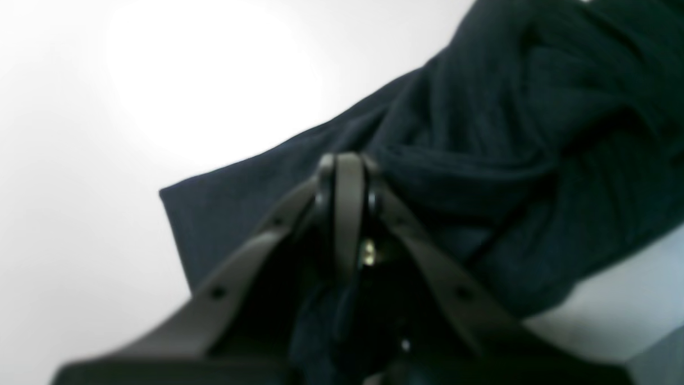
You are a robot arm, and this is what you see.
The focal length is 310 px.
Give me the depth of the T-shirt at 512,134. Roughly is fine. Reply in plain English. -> In camera coordinates, the T-shirt at 512,134 has a depth of 5 in.
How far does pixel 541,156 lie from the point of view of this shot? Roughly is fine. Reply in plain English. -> The camera depth at pixel 541,156 is 5 in.
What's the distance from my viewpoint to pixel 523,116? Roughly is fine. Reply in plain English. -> Along the camera's viewing axis, pixel 523,116 is 5 in out.
